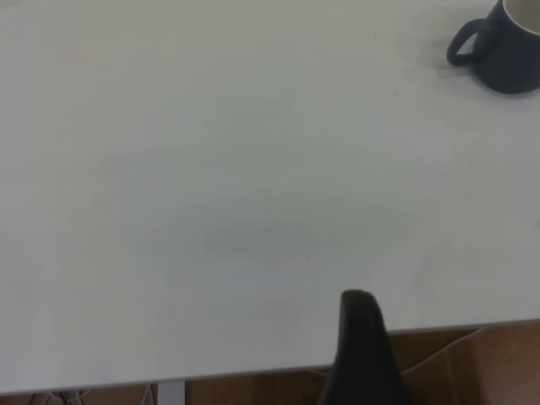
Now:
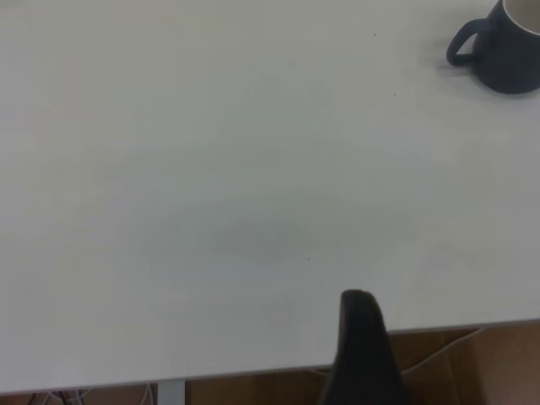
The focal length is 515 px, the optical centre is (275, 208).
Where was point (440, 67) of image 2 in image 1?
[440, 66]
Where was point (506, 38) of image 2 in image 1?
[506, 38]
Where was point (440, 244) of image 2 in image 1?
[440, 244]
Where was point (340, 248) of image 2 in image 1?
[341, 248]
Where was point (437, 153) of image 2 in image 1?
[437, 153]
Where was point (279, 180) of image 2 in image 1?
[280, 180]
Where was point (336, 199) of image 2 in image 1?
[336, 199]
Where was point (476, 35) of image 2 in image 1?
[476, 35]
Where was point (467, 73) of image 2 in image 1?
[467, 73]
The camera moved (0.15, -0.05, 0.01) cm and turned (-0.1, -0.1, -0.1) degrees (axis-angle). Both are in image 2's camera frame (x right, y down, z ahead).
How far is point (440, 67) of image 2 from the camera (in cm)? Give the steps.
Same point in image 1: (440, 66)
Lens distortion: small
With the camera's turn undone = (440, 66) rotated by (0.1, 0.1, 0.1) degrees = (441, 65)
Parallax in y = 65 - 67 = -2 px, too small to triangulate
Depth ≈ 59.0 cm
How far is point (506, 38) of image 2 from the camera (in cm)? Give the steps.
Same point in image 1: (506, 38)
Lens distortion: small
With the camera's turn undone = (506, 38) rotated by (0.1, 0.1, 0.1) degrees = (508, 37)
Parallax in x = 508 - 506 = 2 px, too small to triangulate
Depth ≈ 50.6 cm
